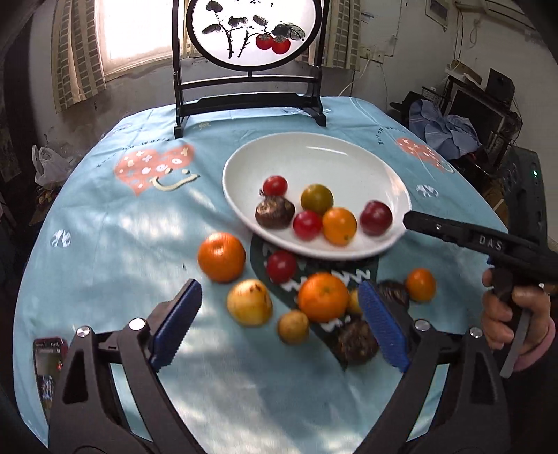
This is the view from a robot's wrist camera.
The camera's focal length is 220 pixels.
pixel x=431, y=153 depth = 444 millimeters.
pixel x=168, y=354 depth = 65 millimeters.
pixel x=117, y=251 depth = 203 millimeters.
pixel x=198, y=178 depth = 302 millimeters.
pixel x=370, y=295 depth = 97 millimeters.
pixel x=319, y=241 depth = 231 millimeters.
